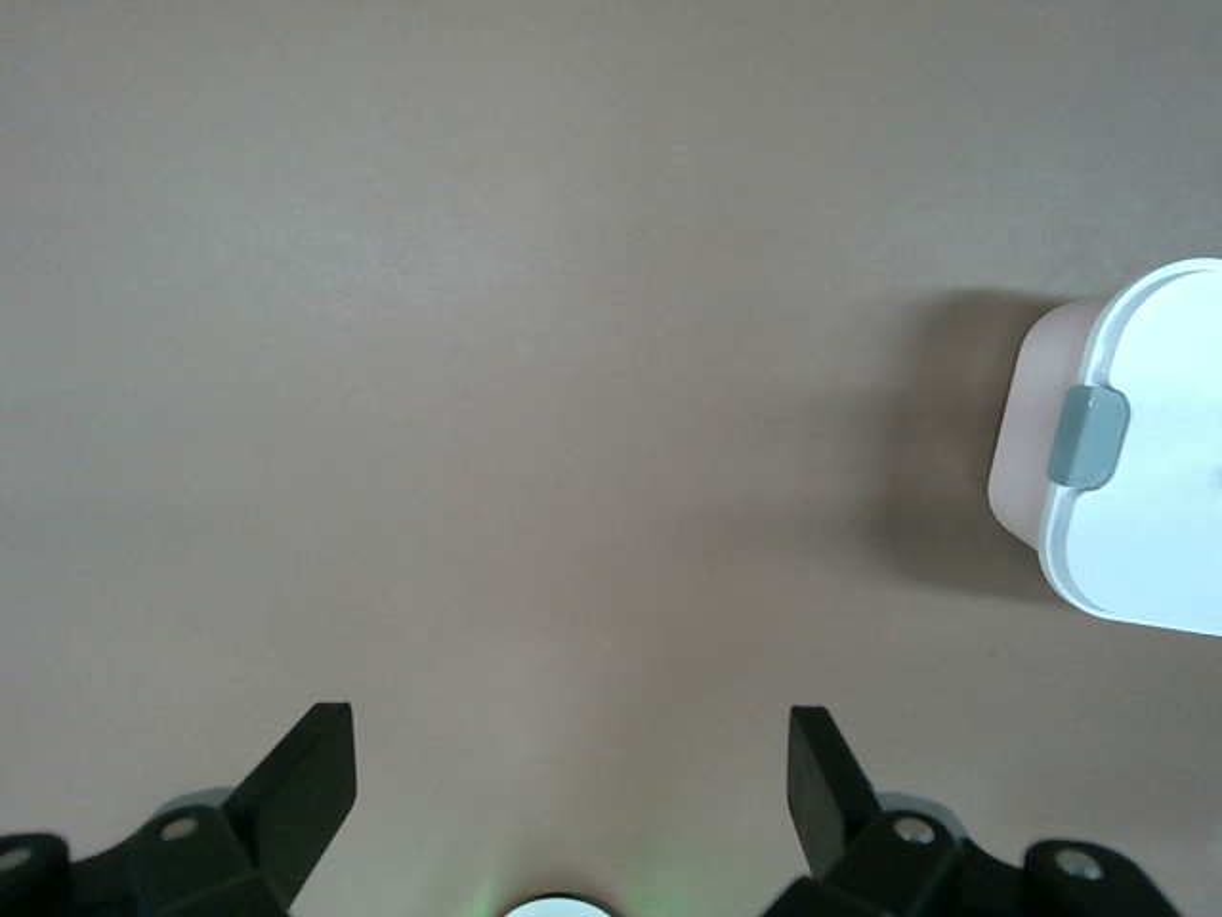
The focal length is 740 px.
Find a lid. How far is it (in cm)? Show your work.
Position in the image: (1131, 533)
Edges: (1130, 285), (1130, 619)
Apparent size = 619 − 285 = 334 px
True size ≈ 21.9 cm
Distance = focal length × true size ÷ apparent size = 740 × 21.9 ÷ 334 = 48.5 cm
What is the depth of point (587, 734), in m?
0.68
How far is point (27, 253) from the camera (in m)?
0.60
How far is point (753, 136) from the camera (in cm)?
57.7
